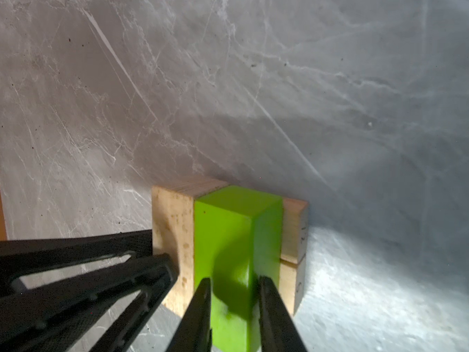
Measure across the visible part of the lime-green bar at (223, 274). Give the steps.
Actual size ≈ 3.8 cm
Opposite edges: (194, 273), (278, 276)
Size in pixels = sqrt((278 - 194)^2 + (276 - 273)^2) = 84 px
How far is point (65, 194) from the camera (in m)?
0.284
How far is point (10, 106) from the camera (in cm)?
37.0
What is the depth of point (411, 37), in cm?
8.9
